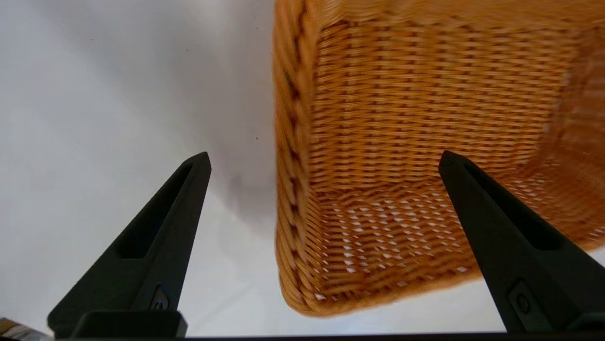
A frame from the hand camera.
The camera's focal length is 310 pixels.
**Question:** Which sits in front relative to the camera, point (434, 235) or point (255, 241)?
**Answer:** point (434, 235)

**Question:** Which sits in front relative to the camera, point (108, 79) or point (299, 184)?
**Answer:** point (299, 184)

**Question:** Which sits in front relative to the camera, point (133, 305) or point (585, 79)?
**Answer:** point (133, 305)

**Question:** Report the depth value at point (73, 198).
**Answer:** roughly 19.2 centimetres

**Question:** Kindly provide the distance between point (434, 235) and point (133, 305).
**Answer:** roughly 19.6 centimetres

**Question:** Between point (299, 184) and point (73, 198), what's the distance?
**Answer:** roughly 15.2 centimetres

